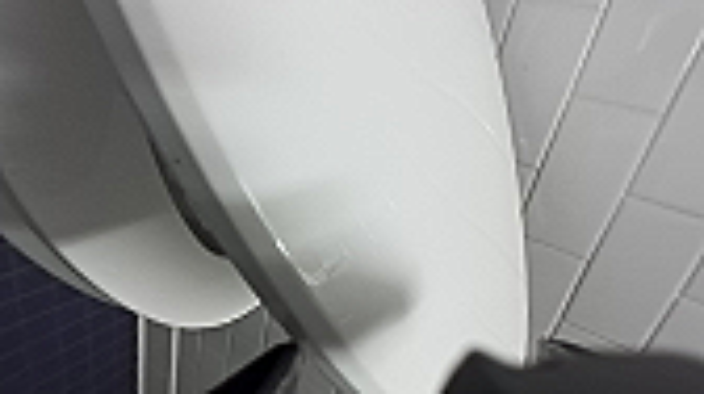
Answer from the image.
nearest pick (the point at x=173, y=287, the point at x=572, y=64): the point at x=173, y=287
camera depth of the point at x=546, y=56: 399 mm
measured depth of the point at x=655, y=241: 393 mm
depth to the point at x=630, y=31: 362 mm
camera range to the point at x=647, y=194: 387 mm
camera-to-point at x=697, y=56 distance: 345 mm
